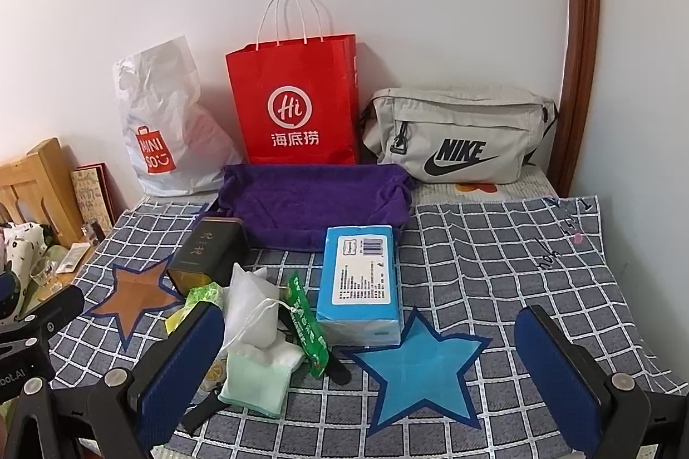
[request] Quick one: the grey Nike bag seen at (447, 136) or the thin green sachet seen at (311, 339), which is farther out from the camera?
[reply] It's the grey Nike bag.
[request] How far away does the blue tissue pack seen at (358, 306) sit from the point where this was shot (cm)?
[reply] Maybe 35.8 centimetres.
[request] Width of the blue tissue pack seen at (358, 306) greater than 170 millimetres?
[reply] No
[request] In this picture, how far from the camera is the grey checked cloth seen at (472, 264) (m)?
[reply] Depth: 0.469 metres.
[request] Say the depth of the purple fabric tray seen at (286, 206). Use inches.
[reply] The purple fabric tray seen at (286, 206) sits about 23.9 inches away.
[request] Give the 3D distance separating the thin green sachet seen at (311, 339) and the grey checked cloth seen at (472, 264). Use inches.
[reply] ~9.8 inches
